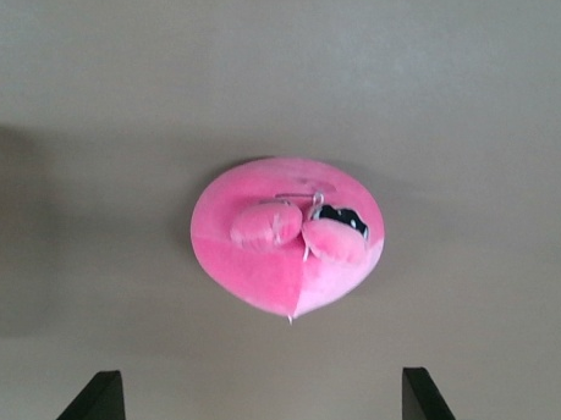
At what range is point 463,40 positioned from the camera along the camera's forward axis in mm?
492

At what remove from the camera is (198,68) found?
0.503 m

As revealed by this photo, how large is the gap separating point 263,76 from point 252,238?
0.216m

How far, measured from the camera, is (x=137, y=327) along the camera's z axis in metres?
0.580

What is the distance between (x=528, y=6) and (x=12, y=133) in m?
0.570

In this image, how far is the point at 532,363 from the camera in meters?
0.585

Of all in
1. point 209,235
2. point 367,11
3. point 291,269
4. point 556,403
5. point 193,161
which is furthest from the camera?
point 556,403

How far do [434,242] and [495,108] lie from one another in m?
0.165

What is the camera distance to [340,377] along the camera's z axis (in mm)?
594

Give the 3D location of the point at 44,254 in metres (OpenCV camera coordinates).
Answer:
(-0.275, 0.052, 0.558)

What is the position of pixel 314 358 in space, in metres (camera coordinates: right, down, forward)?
(0.043, 0.185, 0.588)

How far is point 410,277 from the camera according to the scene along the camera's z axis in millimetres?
560

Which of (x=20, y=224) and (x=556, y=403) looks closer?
(x=20, y=224)

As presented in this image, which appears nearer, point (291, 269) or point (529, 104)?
point (291, 269)

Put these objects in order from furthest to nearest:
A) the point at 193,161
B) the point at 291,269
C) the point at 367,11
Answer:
1. the point at 193,161
2. the point at 367,11
3. the point at 291,269

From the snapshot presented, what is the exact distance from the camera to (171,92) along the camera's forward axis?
510 millimetres

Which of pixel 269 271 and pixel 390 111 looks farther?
pixel 390 111

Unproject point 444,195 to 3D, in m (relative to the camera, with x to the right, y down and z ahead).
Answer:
(0.187, -0.016, 0.535)

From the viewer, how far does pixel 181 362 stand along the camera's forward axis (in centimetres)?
59.1

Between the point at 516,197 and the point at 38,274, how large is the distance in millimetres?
564

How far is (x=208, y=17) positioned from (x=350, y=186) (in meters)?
0.229

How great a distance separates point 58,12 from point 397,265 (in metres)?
0.462

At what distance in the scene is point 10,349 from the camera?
589mm
